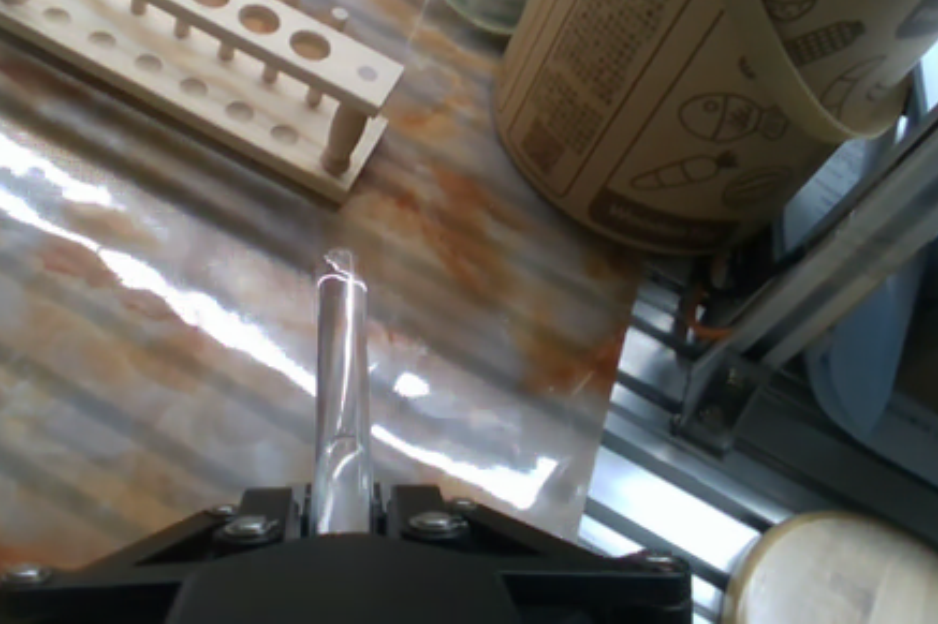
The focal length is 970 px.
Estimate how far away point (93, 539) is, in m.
0.402
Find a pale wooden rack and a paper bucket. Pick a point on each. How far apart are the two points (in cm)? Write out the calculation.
Pale wooden rack: pixel (222, 31), depth ≈ 47.9 cm
Paper bucket: pixel (724, 37), depth ≈ 45.3 cm
Difference in the image plane ≈ 23.8 cm
Depth difference = 47.9 - 45.3 = 2.6 cm
Straight-line distance = √(difference in the image plane² + depth difference²) = √(23.8² + 2.6²) = 23.9 cm
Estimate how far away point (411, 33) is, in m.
0.641
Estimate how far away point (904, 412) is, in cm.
55.7
